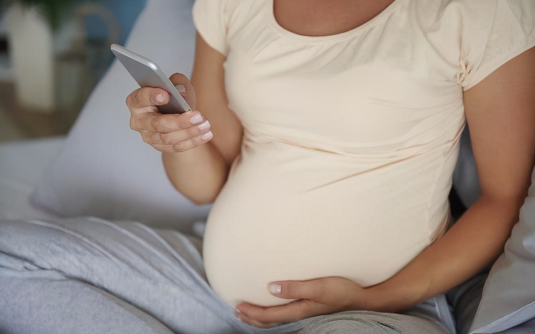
Work out how far point column 371, row 286 is from the camera's viewpoint. Use centimeters. Answer in a sentence. Answer: The camera's distance to point column 371, row 286 comes out to 99.6 cm.
Measure the straight-line distance from the smartphone at column 151, row 79 to point column 462, row 168. Use centimeters. Answer in a sentence. Answer: distance from the smartphone at column 151, row 79 to point column 462, row 168 is roughly 47.8 cm
Estimate how far from the lens the smartphone at column 151, row 79 is. Use centimeters. Answer in a sentence. Answer: The distance from the camera to the smartphone at column 151, row 79 is 86.4 cm.
Tell me the distance from the viewpoint to point column 462, row 168. Use centimeters. Answer in a sentence. Answer: The distance between the lens and point column 462, row 168 is 105.8 cm.
Depth estimate for point column 508, row 203, please. Use centimeters. Answer in a sentence. Answer: The camera is separated from point column 508, row 203 by 94.1 cm.
Point column 508, row 203 to point column 307, row 118, how far? Use centimeters. Answer in a sentence. Answer: The Euclidean distance from point column 508, row 203 to point column 307, row 118 measures 28.5 cm.
From where this photo was taken, how far away is point column 307, row 118? Use centimeters. Answer in a sentence. Answer: The range from the camera to point column 307, row 118 is 97.8 cm.
